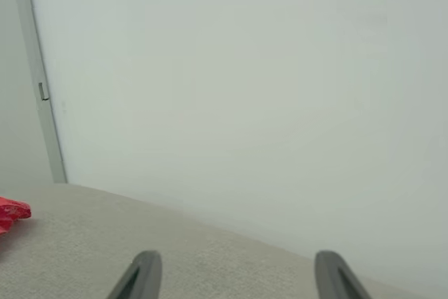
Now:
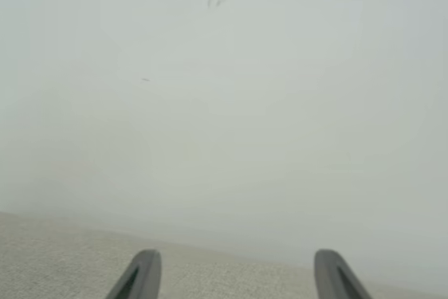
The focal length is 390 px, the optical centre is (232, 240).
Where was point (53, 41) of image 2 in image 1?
[201, 44]
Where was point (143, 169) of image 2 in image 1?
[267, 175]
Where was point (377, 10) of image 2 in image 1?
out of view
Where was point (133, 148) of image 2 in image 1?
[260, 154]
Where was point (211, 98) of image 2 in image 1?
[353, 114]
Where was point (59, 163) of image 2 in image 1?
[183, 159]
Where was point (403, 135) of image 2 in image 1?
out of view
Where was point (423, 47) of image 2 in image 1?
out of view
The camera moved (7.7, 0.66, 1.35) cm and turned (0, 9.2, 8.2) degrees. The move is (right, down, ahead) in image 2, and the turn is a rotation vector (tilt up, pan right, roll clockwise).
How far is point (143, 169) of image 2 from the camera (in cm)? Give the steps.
Same point in image 1: (267, 175)
Lens distortion: small
With the camera's turn undone = (267, 175) rotated by (0, -9.2, -8.2) degrees = (195, 175)
Shift in x = 195 - 143 = 52 px
Pixels from centre = 195 - 232 = -37 px
Depth = (focal length * move right - pixels from centre * move ahead) / shift = (390 * 7.7 - (-37) * 1.35) / 52 = (3003 - (-49.95)) / 52 = 3052.95 / 52 = 58.7 cm
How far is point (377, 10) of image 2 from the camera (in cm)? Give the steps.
Same point in image 1: out of view, so can't triangulate
Depth ~ 40.3 cm
